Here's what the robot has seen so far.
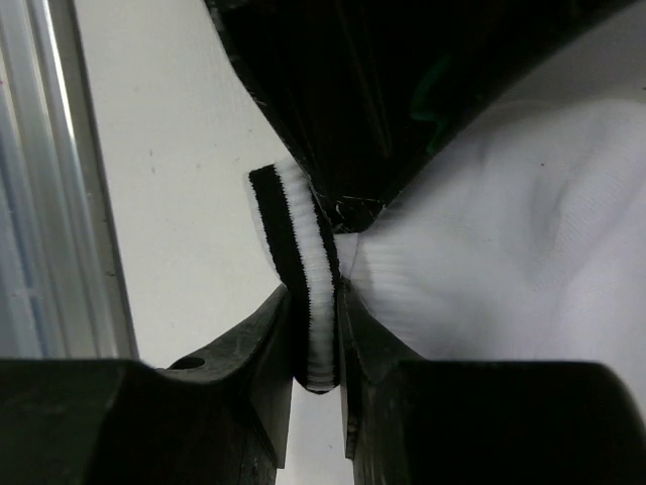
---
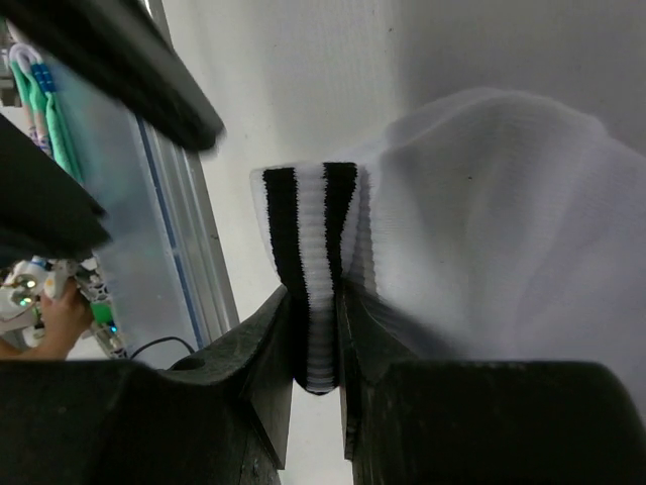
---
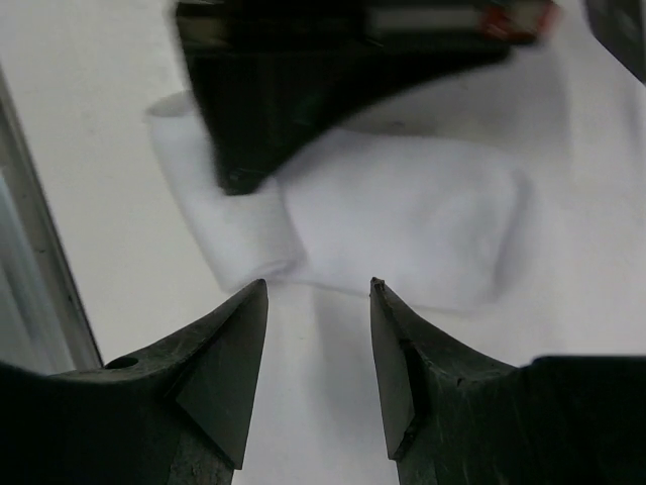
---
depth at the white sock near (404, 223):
20 cm.
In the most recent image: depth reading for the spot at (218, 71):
12 cm.
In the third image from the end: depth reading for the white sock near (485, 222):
13 cm.
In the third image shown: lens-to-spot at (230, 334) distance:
10 cm.
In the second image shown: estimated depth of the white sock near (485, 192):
10 cm.
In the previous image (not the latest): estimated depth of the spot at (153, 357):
51 cm.
